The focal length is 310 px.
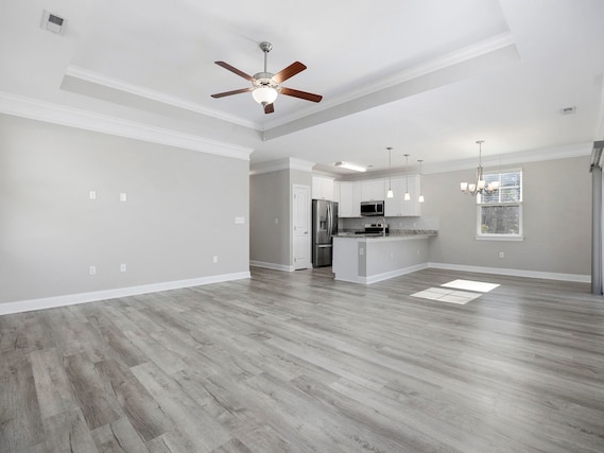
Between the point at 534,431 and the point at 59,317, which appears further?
the point at 59,317

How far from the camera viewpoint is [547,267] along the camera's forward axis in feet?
22.2

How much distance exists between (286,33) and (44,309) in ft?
14.9

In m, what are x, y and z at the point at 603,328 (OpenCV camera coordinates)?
(3.27, 1.11, 3.51)

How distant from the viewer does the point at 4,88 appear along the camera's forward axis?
3.57m

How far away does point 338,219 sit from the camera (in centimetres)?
962

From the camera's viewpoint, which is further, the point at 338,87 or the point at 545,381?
the point at 338,87

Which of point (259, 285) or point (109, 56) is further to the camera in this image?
point (259, 285)

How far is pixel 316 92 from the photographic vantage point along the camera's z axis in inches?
172

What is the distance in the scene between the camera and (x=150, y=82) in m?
4.00

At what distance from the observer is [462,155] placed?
7.17 meters

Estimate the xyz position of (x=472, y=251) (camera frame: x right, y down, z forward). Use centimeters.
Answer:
(413, 62, 769)

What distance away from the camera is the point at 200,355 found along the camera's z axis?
2.64 m

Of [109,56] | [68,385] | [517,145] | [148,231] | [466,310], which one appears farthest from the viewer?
[517,145]

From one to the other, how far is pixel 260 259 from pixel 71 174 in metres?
4.86

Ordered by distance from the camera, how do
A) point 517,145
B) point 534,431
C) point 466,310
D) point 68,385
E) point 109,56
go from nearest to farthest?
point 534,431 → point 68,385 → point 109,56 → point 466,310 → point 517,145

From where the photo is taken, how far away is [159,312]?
391 centimetres

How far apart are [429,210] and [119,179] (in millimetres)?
7255

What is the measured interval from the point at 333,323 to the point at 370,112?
9.48ft

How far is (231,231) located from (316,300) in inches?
102

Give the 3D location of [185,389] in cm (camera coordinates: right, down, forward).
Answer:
(-81, 112, 209)

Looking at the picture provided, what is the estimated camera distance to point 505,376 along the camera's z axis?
238 centimetres

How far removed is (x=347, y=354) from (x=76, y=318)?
3.22 m
